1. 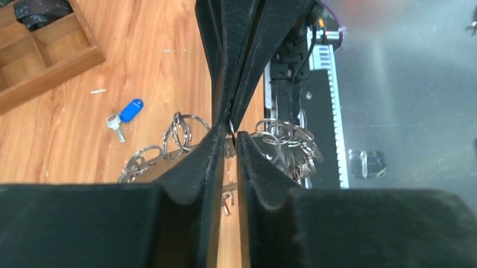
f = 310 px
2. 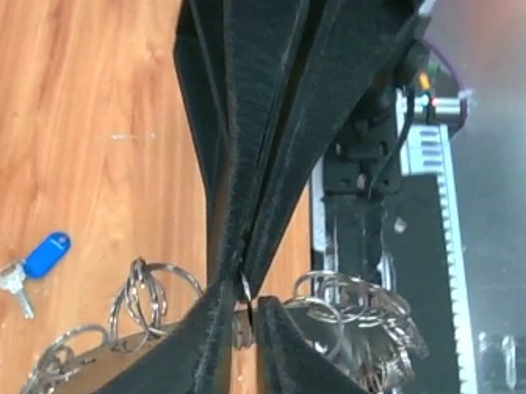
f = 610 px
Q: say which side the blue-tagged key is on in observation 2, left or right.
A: left
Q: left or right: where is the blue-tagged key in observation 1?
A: left
